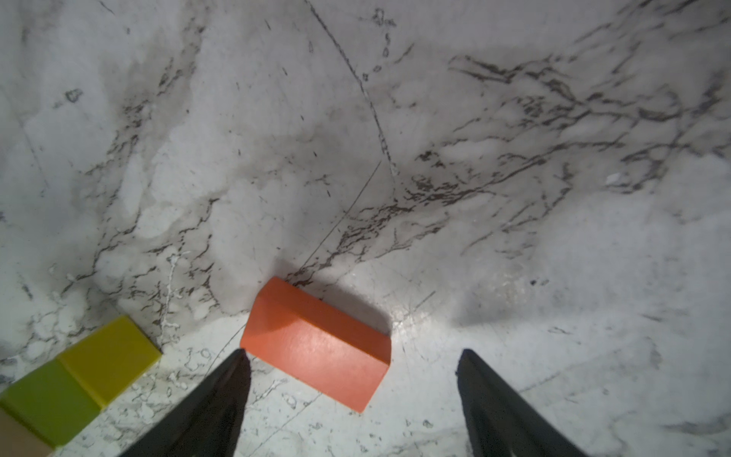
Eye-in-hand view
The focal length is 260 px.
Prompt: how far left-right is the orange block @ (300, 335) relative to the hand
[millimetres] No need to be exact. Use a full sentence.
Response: The horizontal offset in the image from the tool tip to the orange block @ (300, 335) is 21 mm to the left.

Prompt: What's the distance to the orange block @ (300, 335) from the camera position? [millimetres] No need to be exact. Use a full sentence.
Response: From where the picture was taken, the orange block @ (300, 335) is about 105 mm away.

